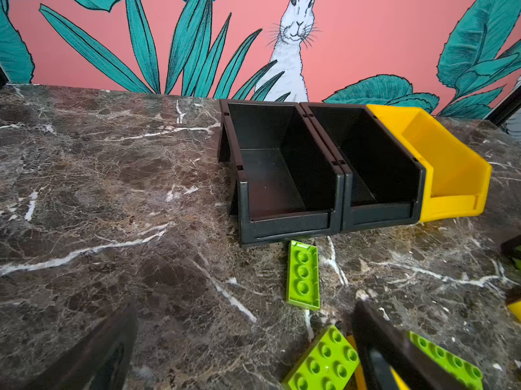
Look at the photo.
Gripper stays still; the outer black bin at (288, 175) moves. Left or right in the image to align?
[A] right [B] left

B

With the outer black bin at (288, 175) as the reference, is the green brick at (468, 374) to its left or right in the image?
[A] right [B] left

A

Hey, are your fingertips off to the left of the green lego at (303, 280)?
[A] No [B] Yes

B

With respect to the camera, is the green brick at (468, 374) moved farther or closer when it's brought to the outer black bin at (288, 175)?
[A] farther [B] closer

A

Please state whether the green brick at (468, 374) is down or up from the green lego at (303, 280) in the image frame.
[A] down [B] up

A

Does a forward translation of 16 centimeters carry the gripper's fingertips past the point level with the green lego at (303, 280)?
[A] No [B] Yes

B

